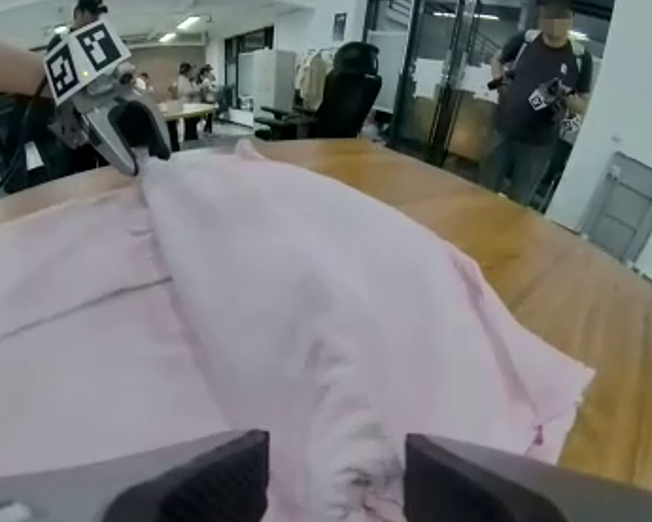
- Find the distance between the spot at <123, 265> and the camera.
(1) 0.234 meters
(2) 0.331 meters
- 1
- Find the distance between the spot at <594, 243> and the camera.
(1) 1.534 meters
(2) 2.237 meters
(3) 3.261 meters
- 2
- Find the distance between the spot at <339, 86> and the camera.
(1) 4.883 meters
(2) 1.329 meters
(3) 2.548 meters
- 2
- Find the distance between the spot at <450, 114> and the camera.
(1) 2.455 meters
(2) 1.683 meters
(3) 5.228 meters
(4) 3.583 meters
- 4
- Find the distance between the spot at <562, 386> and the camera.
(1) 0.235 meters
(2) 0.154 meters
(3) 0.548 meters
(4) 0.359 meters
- 2
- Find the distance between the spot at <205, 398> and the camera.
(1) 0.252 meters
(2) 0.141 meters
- 2
